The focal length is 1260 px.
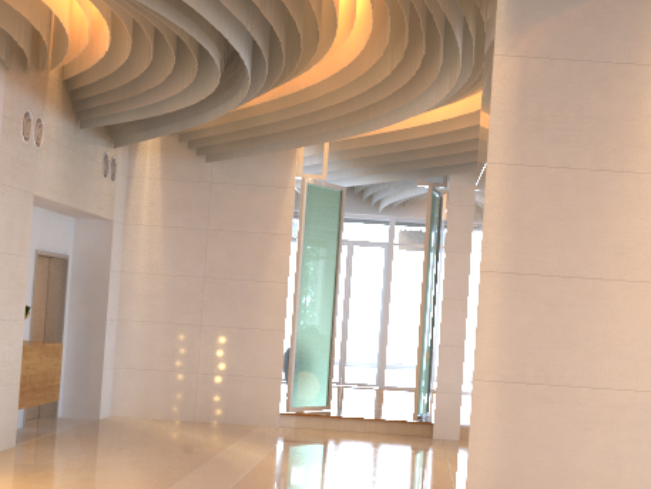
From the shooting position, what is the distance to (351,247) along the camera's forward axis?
2456 centimetres

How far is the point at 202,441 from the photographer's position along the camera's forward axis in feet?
48.3

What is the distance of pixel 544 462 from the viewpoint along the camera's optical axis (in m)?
7.12

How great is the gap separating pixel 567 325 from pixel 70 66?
8.23 m

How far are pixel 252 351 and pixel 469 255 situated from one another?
10.5 ft

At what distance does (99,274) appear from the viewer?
16.8 meters

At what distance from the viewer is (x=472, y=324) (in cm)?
767

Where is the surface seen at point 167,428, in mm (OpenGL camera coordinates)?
(-1981, -2316, -16009)

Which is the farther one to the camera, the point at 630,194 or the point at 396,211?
the point at 396,211

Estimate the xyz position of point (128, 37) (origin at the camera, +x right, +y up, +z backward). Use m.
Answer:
(-1.82, 1.92, -12.02)

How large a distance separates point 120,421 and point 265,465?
4321 mm

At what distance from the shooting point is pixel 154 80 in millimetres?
12526

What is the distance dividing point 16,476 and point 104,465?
1.22 m

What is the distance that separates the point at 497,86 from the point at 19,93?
6758 millimetres

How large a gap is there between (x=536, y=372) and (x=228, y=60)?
5.92m

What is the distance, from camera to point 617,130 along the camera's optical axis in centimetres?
720

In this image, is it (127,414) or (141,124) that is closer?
(141,124)

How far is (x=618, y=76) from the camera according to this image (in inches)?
284

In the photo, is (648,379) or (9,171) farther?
(9,171)

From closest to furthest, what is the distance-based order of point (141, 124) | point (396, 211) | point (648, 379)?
1. point (648, 379)
2. point (141, 124)
3. point (396, 211)

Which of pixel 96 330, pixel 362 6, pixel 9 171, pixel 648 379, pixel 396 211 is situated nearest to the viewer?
pixel 648 379

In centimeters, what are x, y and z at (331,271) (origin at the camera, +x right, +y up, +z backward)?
(9, -39, -1792)

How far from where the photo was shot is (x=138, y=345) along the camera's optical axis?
680 inches
